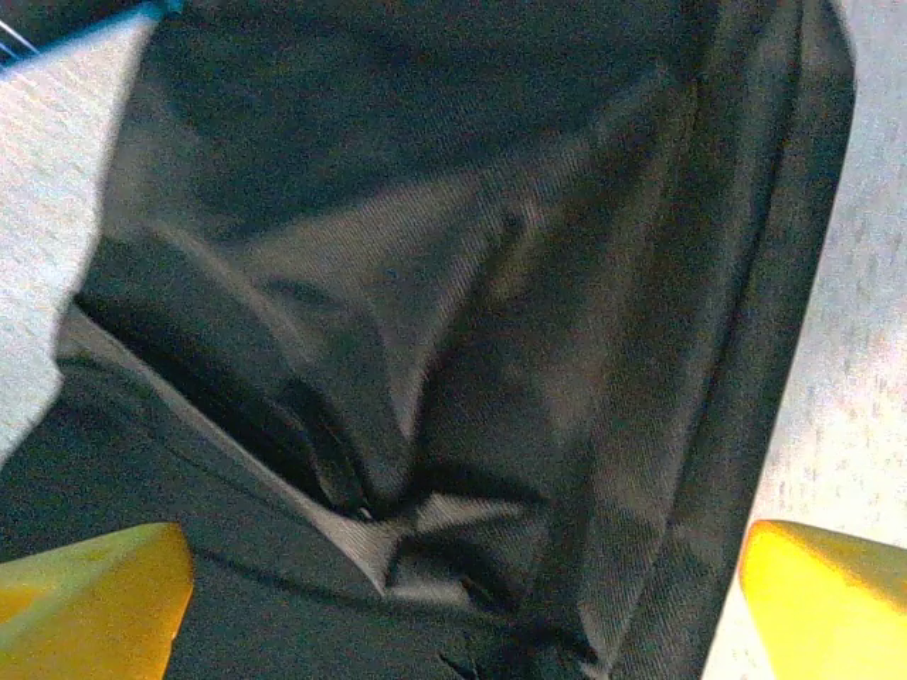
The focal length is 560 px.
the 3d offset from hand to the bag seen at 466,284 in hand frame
Right: 0.1 cm; up: 1.9 cm; forward: 8.0 cm
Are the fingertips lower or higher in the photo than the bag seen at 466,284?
Lower
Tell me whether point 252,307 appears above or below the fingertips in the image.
Above
